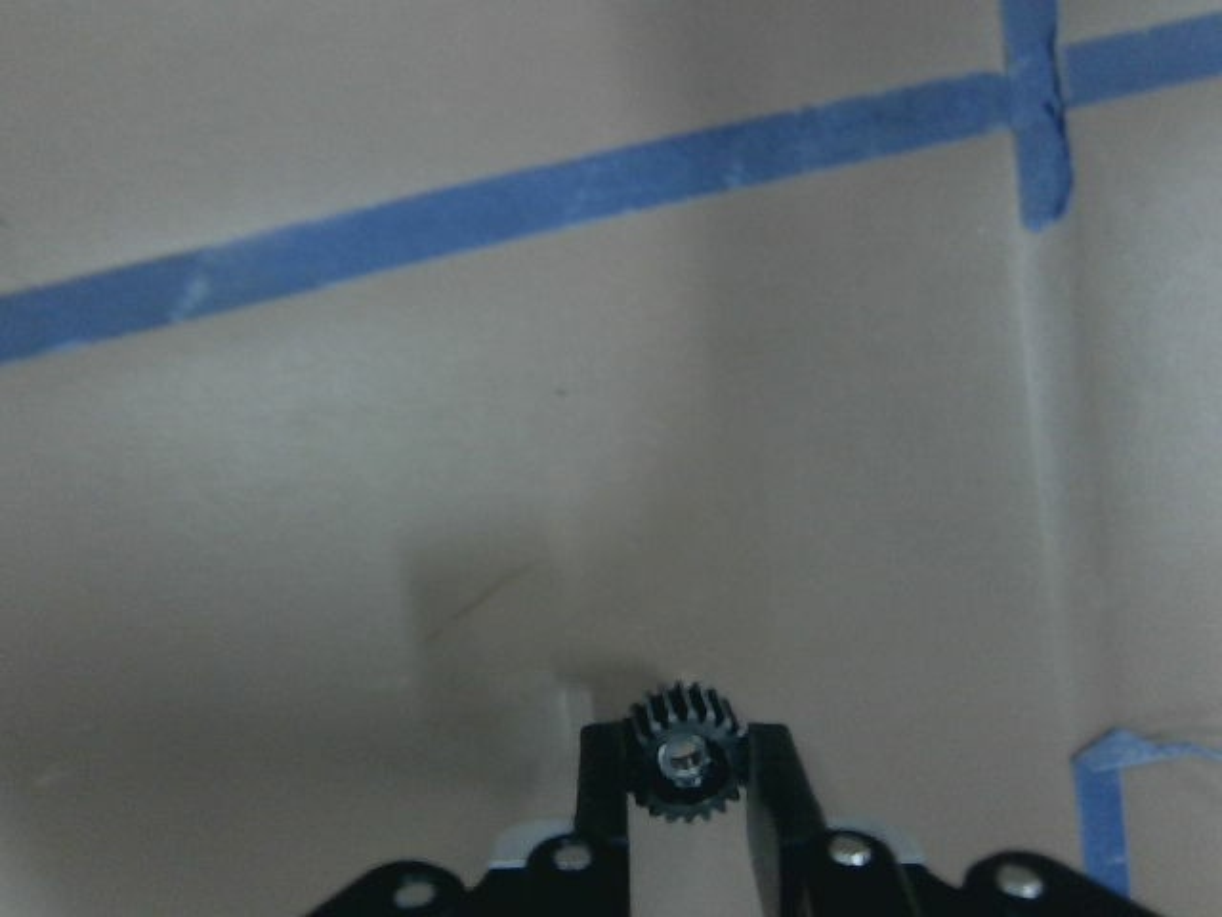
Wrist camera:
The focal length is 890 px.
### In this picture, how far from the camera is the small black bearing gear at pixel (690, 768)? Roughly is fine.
The small black bearing gear at pixel (690, 768) sits about 6 inches away.

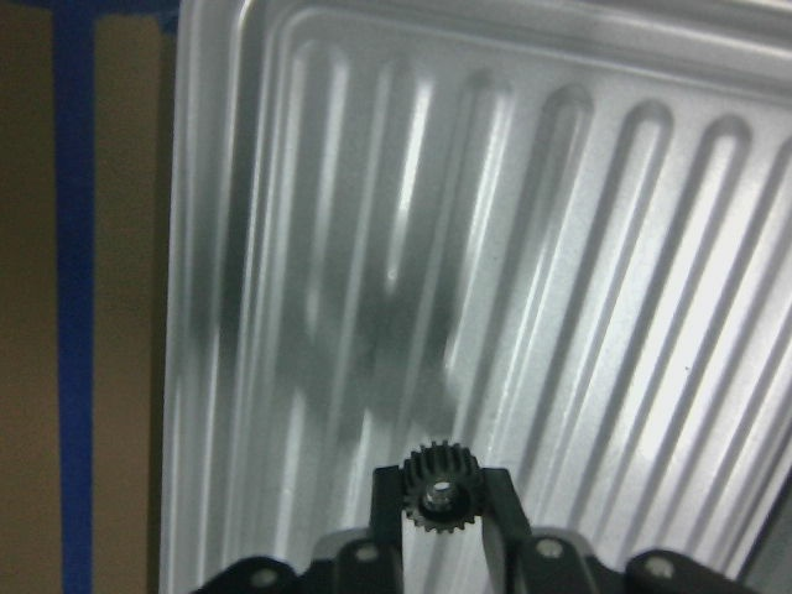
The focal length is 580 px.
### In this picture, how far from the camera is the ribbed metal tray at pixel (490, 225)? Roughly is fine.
The ribbed metal tray at pixel (490, 225) sits about 6 inches away.

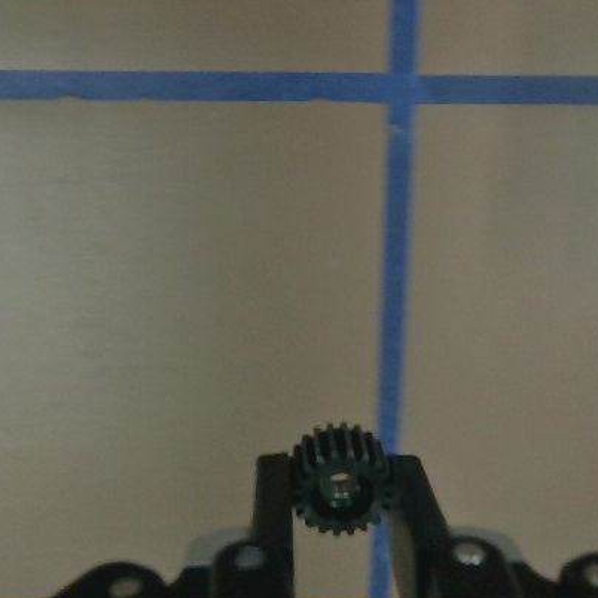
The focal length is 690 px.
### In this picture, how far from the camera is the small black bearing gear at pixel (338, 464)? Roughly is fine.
The small black bearing gear at pixel (338, 464) sits about 5 inches away.

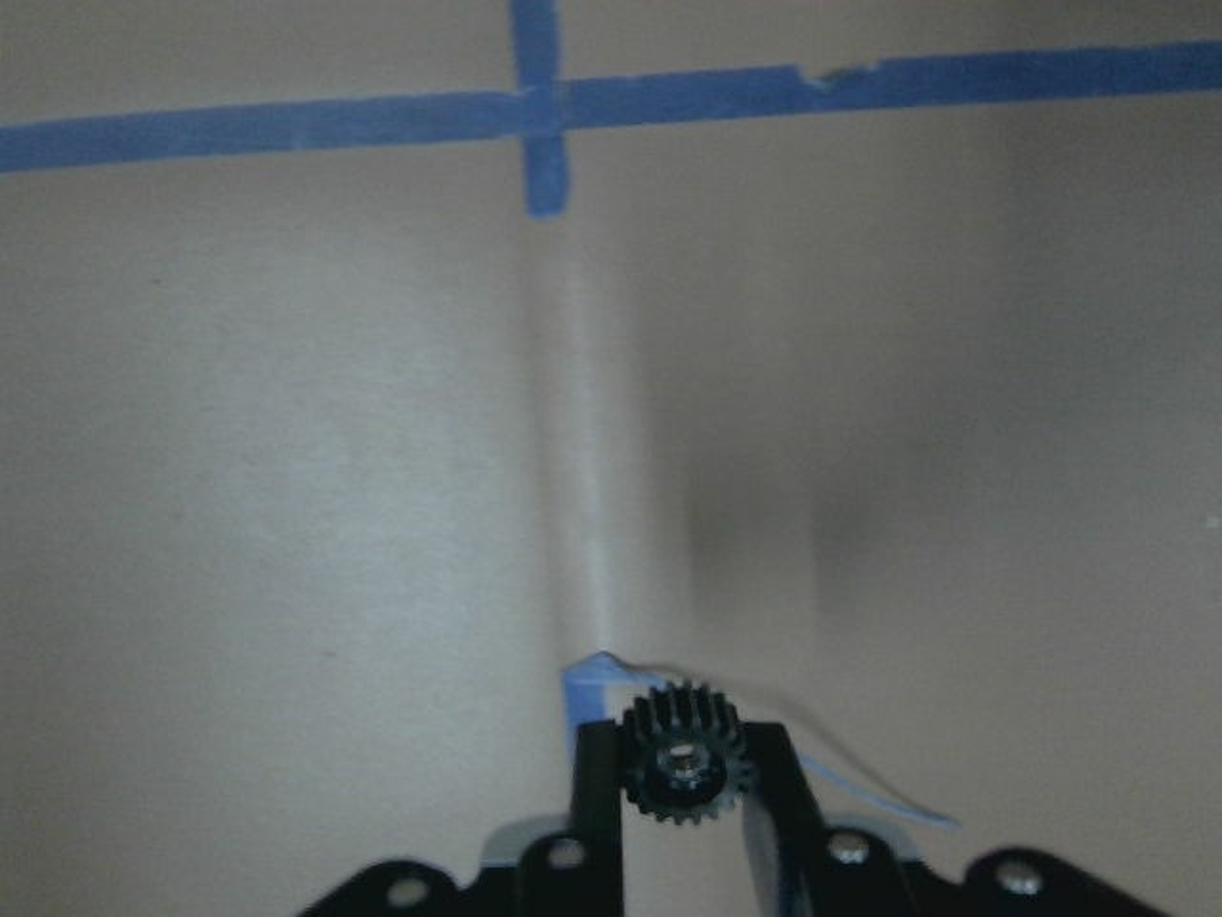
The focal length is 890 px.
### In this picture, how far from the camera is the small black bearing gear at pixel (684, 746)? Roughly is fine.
The small black bearing gear at pixel (684, 746) sits about 6 inches away.

